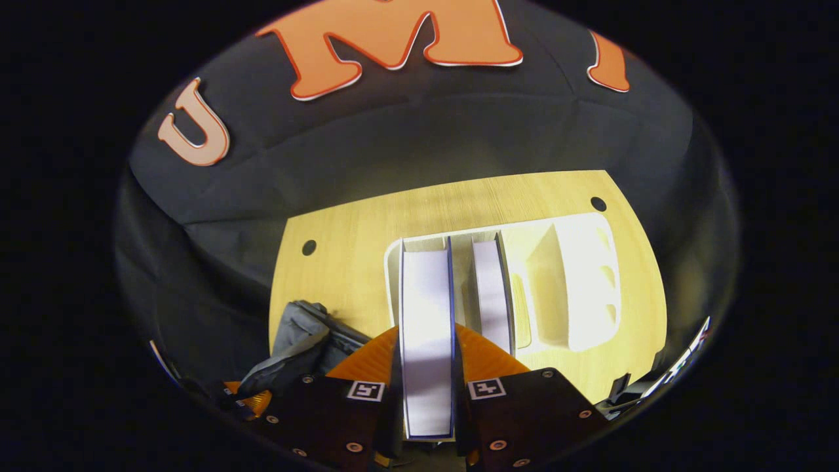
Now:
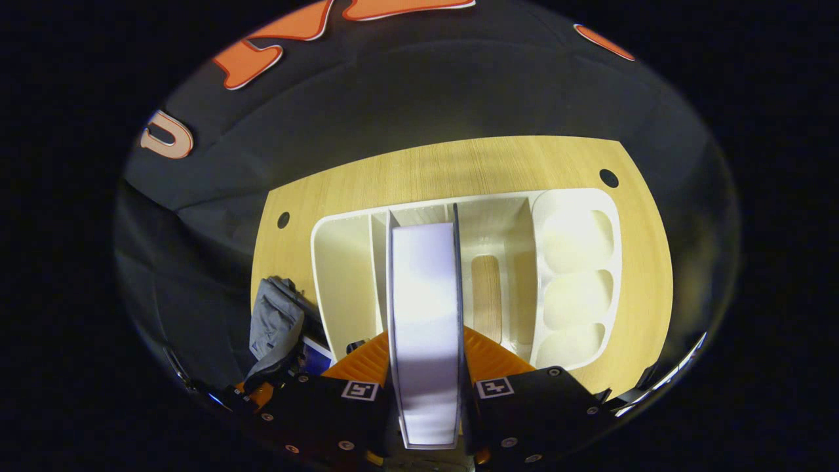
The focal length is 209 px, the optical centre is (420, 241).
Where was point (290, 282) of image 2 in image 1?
[320, 306]
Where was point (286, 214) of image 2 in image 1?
[311, 241]
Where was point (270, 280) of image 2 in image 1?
[298, 304]
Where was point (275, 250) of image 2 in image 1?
[300, 276]
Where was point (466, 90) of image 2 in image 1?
[492, 138]
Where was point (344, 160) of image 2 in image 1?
[374, 194]
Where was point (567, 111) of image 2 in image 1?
[565, 151]
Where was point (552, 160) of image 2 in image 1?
[553, 192]
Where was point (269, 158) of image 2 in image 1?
[303, 185]
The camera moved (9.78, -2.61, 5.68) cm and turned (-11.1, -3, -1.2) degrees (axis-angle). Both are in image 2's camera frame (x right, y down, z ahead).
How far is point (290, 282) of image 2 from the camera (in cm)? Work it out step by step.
In image 1: (320, 306)
Lens distortion: too large to triangulate
Depth ≈ 43.1 cm
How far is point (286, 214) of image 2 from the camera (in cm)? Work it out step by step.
In image 1: (311, 241)
Lens distortion: too large to triangulate
Depth ≈ 51.5 cm
